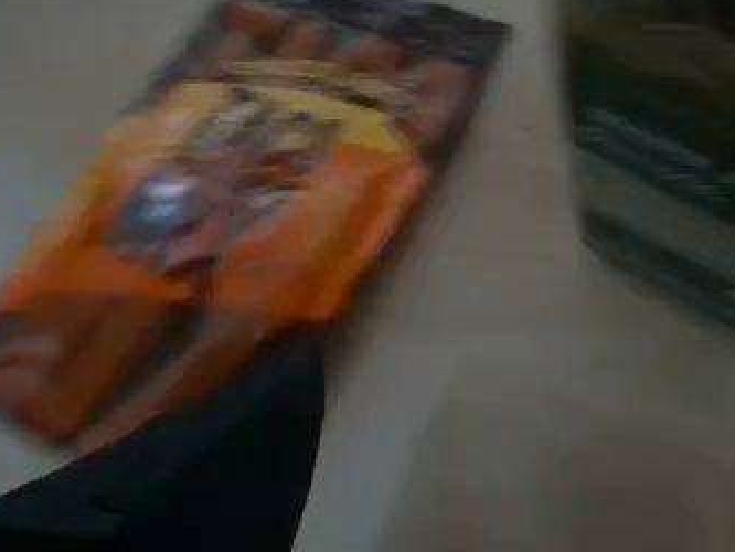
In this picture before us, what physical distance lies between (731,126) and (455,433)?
0.280 ft

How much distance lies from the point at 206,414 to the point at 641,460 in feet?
0.273

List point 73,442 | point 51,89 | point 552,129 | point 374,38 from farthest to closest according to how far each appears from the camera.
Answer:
1. point 51,89
2. point 374,38
3. point 552,129
4. point 73,442

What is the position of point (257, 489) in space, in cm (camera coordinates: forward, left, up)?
(8.5, 1.2, -2.4)

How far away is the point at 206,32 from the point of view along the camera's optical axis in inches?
7.50

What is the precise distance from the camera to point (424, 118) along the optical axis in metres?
0.160

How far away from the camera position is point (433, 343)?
14.7 centimetres

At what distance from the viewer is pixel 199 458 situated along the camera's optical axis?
0.238 ft

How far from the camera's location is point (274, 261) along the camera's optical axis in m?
0.147

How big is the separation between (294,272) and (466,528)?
59 millimetres

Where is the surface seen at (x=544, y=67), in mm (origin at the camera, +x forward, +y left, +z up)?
(159, -40, 48)

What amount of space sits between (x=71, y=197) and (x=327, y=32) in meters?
0.070

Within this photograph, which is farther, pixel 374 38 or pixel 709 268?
pixel 374 38

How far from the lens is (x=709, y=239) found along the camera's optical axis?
9.9cm

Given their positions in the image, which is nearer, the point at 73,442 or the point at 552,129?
the point at 73,442

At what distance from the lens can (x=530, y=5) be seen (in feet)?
0.541

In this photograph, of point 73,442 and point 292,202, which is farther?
point 292,202

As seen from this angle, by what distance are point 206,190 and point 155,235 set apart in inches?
0.56

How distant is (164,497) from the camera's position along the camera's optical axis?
0.219ft

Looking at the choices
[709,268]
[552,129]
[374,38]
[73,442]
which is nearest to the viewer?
[709,268]

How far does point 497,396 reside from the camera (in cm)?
14.0

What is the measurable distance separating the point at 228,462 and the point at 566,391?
0.256ft

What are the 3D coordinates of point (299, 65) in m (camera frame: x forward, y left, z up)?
(0.176, 0.016, 0.051)
